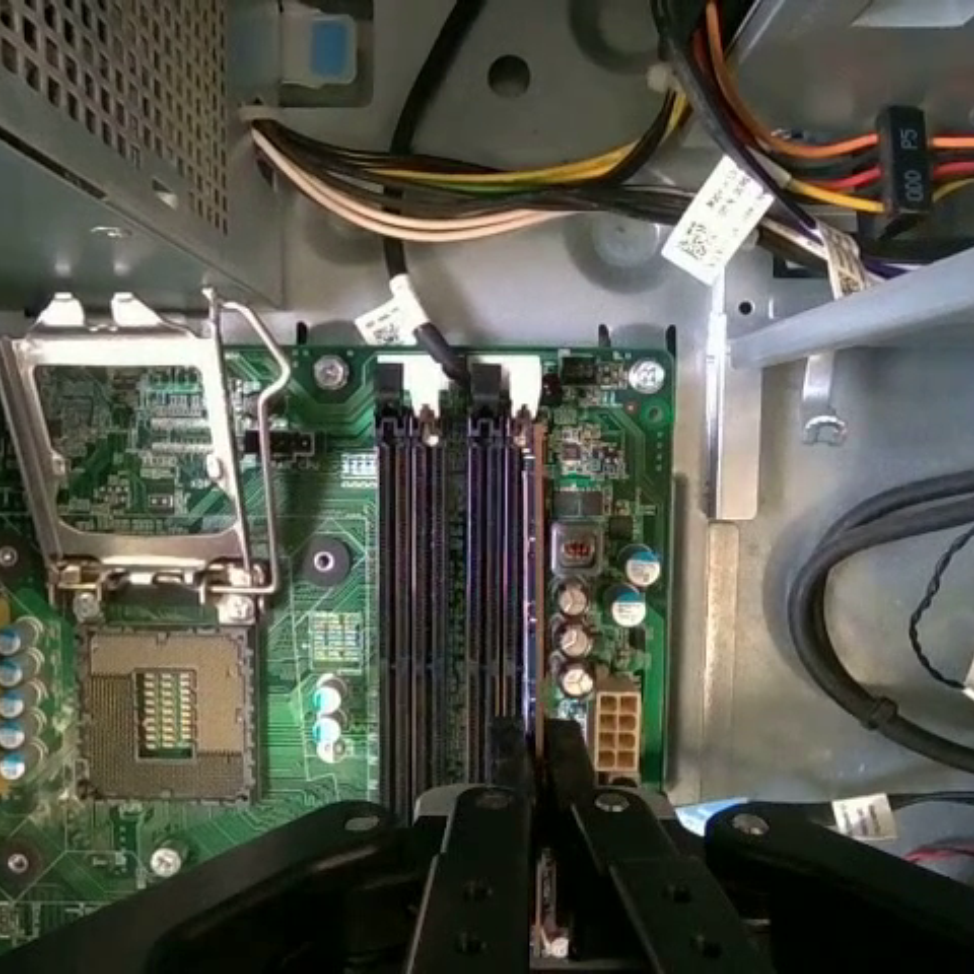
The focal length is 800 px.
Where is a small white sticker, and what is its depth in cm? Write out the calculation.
Pixel: (733, 201)
Edge pixels: (691, 203), (743, 242)
Size in the image = sqrt((743 - 691)**2 + (242 - 203)**2) = 65 px
Actual size ~ 1.3 cm
Distance from the camera = focal length * actual size / size in the image = 800 * 1.3 / 65 = 16.0 cm
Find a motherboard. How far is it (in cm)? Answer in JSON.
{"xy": [57, 739], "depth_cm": 19.0}
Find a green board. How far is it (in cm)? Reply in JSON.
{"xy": [57, 851], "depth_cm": 19.3}
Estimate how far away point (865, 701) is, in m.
0.193
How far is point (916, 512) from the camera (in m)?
0.188
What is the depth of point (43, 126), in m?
0.087
